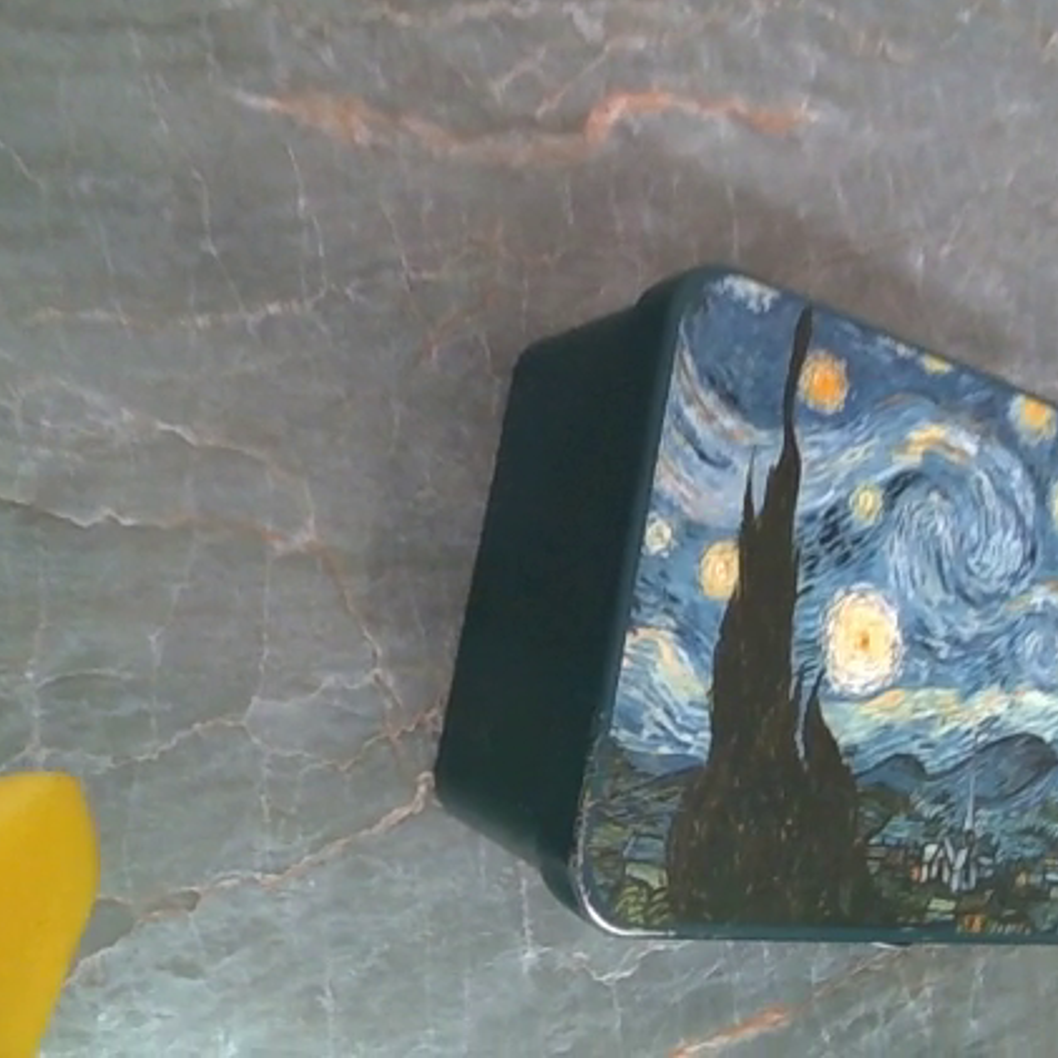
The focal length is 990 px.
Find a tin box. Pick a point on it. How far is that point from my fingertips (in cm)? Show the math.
Where the fingertips would meet: pixel (583, 823), depth: about 9.4 cm
Tin box: pixel (885, 632), depth: about 21.1 cm
Forward = object depth - fingertip depth = 21.1 - 9.4 = 11.7 cm
Right of the fingertips: about 6.6 cm
Down from the fingertips: about 0.3 cm
Distance = sqrt(forward^2 + right^2 + down^2) = sqrt(11.7^2 + 6.6^2 + 0.3^2) = 13.4 cm
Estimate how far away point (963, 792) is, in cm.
21.9
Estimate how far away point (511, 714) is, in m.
0.207
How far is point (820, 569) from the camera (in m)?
0.203
